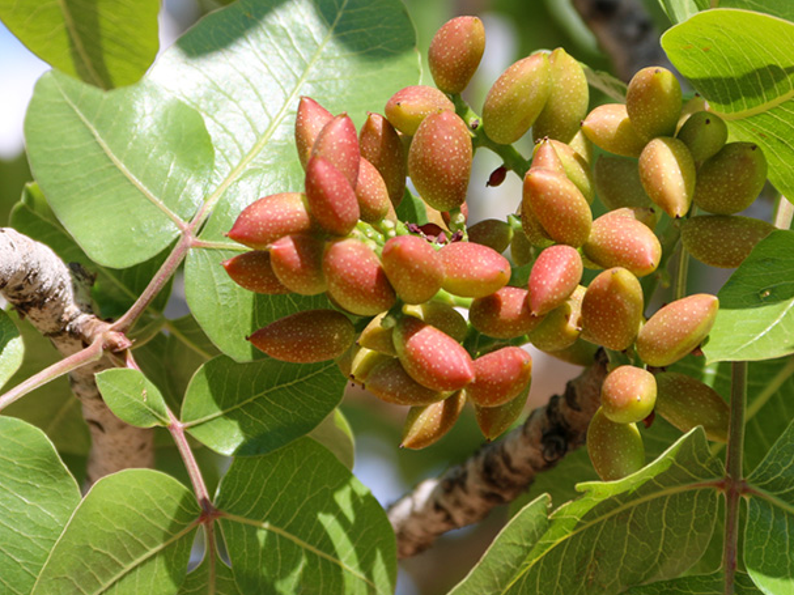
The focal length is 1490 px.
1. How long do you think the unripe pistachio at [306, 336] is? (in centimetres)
1.9 centimetres
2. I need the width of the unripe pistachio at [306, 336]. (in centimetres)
0.9 centimetres
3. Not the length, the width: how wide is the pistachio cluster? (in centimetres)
10.1 centimetres
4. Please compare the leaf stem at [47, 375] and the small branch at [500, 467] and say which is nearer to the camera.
the leaf stem
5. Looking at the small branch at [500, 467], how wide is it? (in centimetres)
1.4 centimetres
